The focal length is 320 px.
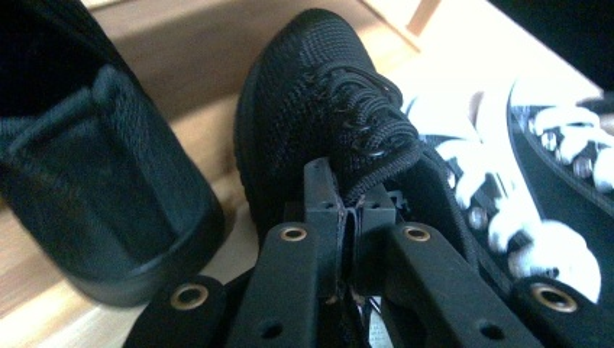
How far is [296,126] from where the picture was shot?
0.448ft

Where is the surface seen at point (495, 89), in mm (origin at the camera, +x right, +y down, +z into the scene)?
(196, -89, 324)

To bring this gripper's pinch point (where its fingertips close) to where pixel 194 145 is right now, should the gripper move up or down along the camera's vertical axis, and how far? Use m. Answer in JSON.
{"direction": "up", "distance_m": 0.028}

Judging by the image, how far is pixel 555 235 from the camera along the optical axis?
0.528 ft

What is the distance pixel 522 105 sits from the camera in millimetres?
269

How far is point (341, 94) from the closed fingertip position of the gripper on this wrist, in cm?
3.9

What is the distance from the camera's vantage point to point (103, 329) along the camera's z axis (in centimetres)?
16.9

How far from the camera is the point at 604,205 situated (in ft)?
0.708

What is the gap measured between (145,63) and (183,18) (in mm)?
62

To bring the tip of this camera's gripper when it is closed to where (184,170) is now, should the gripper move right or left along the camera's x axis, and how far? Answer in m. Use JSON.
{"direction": "left", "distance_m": 0.063}

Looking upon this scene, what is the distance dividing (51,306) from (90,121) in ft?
0.440

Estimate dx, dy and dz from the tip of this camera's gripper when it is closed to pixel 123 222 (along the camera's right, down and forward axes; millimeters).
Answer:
(-77, 10, 2)

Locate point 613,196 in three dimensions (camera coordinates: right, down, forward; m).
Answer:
(0.212, 0.015, 0.216)

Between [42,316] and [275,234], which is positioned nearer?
[275,234]

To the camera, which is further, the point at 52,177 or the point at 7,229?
the point at 7,229

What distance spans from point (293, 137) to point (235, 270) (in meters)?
0.103

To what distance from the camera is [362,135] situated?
0.100m

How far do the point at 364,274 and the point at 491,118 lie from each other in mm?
249

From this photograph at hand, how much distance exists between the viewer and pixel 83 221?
110 mm

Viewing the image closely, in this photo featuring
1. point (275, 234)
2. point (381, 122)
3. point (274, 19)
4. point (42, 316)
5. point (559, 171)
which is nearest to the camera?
point (275, 234)

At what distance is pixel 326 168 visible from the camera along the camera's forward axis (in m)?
0.102

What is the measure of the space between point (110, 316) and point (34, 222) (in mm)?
84

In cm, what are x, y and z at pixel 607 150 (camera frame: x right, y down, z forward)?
(22.0, -1.8, 22.9)

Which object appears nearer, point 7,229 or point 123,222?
point 123,222

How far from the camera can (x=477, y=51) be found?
0.351 meters

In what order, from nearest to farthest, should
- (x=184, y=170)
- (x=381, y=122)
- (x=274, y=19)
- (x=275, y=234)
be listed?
1. (x=275, y=234)
2. (x=381, y=122)
3. (x=184, y=170)
4. (x=274, y=19)
